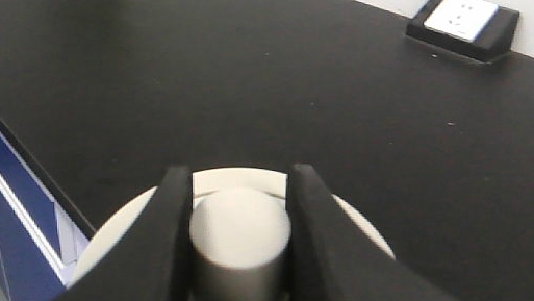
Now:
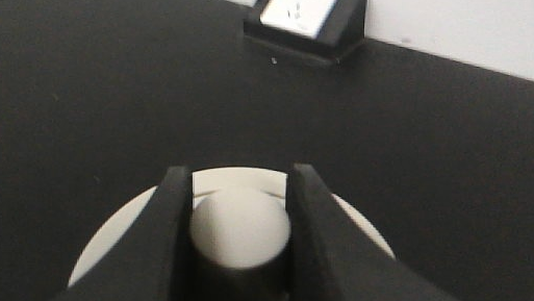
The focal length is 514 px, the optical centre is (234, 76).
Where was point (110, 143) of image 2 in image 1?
[314, 85]
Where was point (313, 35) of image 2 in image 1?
[471, 39]
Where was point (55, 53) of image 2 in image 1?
[257, 27]
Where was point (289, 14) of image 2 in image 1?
[451, 21]
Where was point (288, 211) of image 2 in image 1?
on the gripper
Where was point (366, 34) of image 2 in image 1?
[513, 48]
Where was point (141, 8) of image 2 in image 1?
[316, 7]
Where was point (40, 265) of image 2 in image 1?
[282, 141]
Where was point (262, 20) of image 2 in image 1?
[425, 24]
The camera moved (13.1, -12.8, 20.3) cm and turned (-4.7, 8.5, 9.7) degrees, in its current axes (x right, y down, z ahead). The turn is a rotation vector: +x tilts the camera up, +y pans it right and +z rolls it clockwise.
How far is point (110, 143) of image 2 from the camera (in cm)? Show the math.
In image 1: (314, 85)
Lens distortion: small
With the camera's turn undone = (314, 85) rotated by (4.7, -8.5, -9.7) degrees = (234, 36)
Parallax in x = 234 - 110 = 124 px
Pixels from centre = 234 - 234 = 0 px
Depth = (focal length · move right - pixels from centre · move ahead) / parallax = (514 · 13.1 - 0 · 20.3) / 124 = (6733.4 - 0) / 124 = 6733.4 / 124 = 54.3 cm
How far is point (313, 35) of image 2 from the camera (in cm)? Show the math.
In image 1: (471, 39)
Lens distortion: small
With the camera's turn undone = (471, 39) rotated by (4.7, -8.5, -9.7) degrees = (374, -32)
Parallax in y = -32 - 35 = -67 px
Pixels from centre = -32 - 76 = -108 px
Depth = (focal length · move down - pixels from centre · move ahead) / parallax = (514 · (-12.8) - (-108) · 20.3) / (-67) = (-6579.2 - (-2192.4)) / (-67) = -4386.8 / (-67) = 65.5 cm
